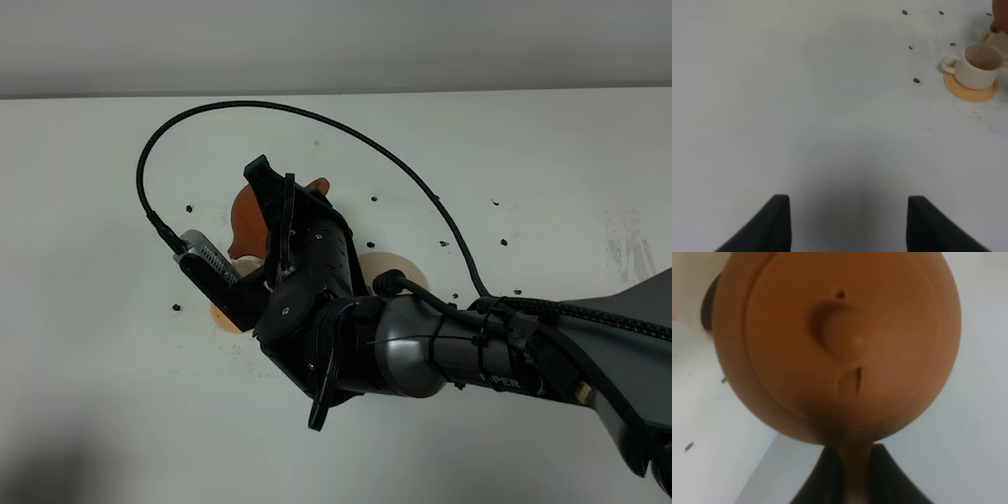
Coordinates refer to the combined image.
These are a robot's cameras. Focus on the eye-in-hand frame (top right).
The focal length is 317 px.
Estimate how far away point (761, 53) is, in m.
0.444
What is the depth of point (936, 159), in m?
0.375
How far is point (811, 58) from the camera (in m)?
0.446
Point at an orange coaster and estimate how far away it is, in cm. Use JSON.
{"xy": [971, 90], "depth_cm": 42.6}
